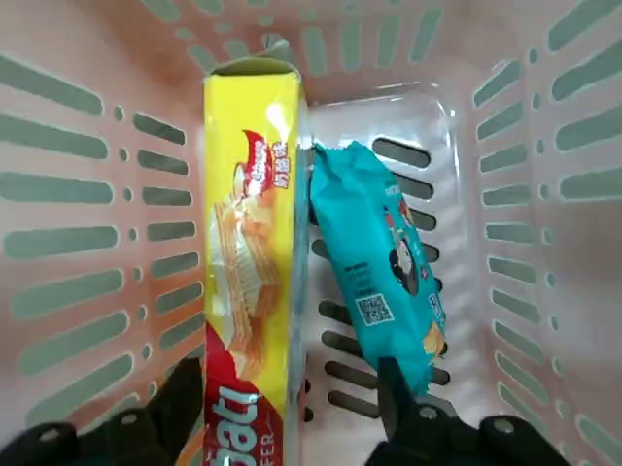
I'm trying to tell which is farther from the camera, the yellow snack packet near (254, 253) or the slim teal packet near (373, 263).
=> slim teal packet
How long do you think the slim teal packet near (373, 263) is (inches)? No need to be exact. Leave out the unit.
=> 5
